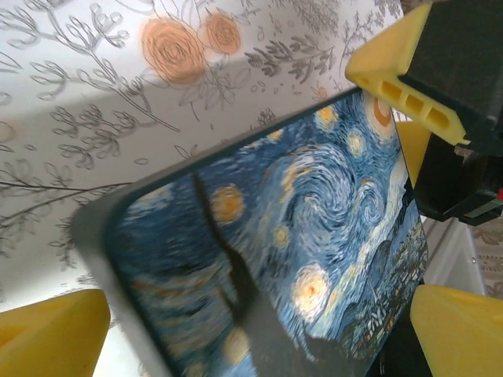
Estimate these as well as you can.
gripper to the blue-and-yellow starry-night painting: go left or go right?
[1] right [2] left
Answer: [1]
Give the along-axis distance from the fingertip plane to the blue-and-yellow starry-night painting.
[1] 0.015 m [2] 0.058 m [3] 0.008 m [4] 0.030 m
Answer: [4]
